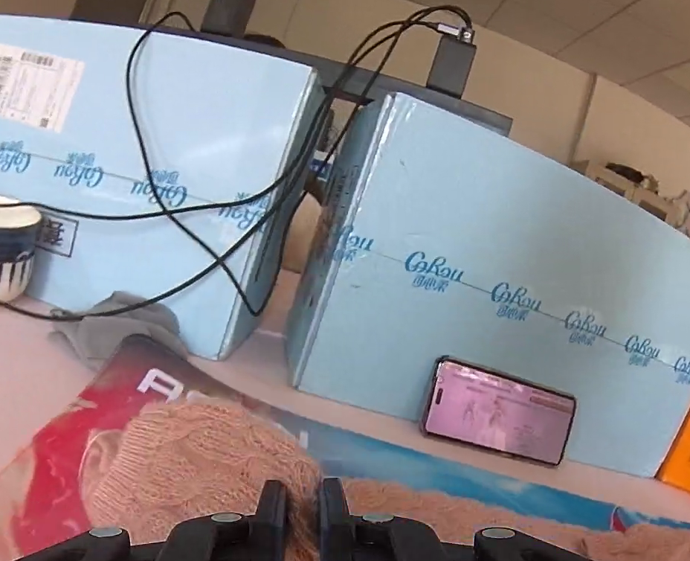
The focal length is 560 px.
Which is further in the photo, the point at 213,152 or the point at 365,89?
the point at 365,89

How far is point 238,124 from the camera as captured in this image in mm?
464

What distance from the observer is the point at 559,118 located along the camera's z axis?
4.049 m

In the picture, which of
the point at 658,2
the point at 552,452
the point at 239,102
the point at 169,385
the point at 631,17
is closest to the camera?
the point at 169,385

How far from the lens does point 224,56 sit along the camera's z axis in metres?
0.456

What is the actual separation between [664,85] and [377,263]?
414.4cm

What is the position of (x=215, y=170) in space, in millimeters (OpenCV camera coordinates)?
(-111, -98, 469)

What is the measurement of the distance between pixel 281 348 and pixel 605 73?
13.989ft

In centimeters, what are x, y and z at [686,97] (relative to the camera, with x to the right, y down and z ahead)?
(257.5, -147.0, 346.8)

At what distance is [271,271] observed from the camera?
56.1cm

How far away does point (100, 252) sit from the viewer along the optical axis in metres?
0.483

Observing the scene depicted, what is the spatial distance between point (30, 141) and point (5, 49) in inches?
4.41

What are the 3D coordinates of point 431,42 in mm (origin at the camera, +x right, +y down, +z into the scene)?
(687, -1876, 4032)

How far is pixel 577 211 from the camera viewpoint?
501mm

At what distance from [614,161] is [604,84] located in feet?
2.094

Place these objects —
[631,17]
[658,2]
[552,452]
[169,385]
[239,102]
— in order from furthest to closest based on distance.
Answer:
[631,17]
[658,2]
[552,452]
[239,102]
[169,385]

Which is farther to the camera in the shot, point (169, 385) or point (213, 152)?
point (213, 152)

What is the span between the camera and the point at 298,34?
13.266ft

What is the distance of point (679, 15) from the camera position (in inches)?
98.21

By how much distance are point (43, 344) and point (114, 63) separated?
0.265 metres

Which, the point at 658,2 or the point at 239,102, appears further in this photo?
the point at 658,2

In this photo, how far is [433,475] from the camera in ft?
1.311

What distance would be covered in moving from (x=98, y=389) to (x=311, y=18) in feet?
13.969
